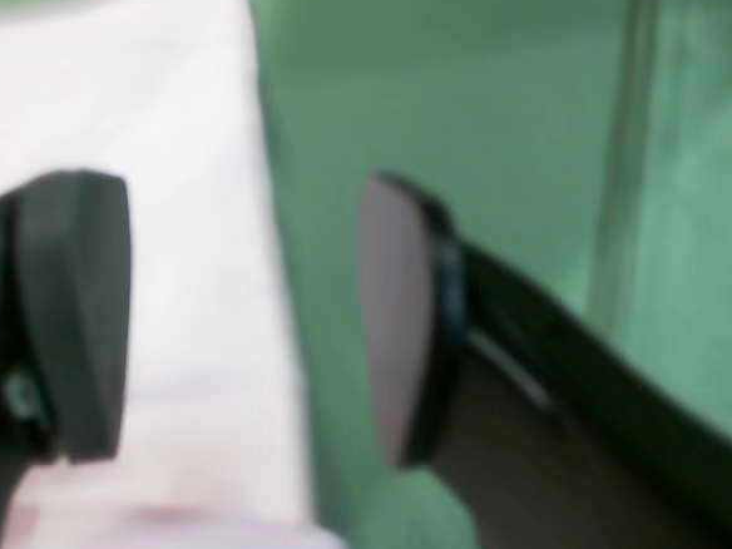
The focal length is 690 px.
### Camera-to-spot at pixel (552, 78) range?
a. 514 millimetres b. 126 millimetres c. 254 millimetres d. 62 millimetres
c. 254 millimetres

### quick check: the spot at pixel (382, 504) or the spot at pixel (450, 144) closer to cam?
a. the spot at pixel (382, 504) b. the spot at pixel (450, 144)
a. the spot at pixel (382, 504)

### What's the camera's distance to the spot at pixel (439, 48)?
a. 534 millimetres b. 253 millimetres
b. 253 millimetres

